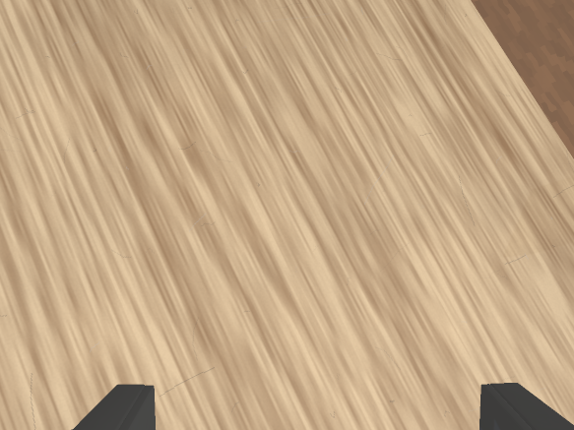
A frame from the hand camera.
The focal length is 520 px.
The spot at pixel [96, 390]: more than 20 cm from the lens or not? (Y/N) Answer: N
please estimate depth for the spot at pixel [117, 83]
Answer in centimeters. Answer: Looks like 19.6 cm.
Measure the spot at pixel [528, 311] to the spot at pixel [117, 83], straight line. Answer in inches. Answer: It comes to 6.9 in.
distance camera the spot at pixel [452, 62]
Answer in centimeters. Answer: 22.4 cm or so.
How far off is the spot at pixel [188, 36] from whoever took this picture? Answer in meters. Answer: 0.207 m or so.
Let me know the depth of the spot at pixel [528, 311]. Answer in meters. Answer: The camera is 0.196 m from the spot at pixel [528, 311].
